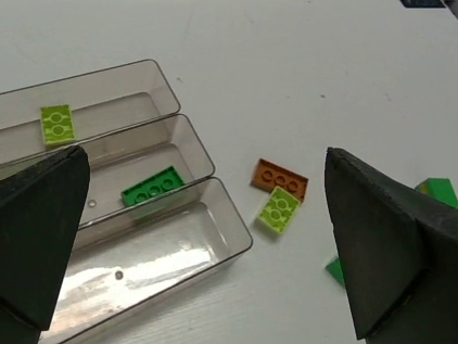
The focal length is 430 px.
Starting above the small green brick @ [55, 116], does the gripper need to move left in the image to reach the lime brick @ [279, 208]?
No
Would turning the camera left reduce the error in centring the small green brick @ [55, 116]?
Yes
In image coordinates where y increases downward, which object has the bigger y value: the small green brick @ [55, 116] or the orange lego @ [269, 176]?
The orange lego
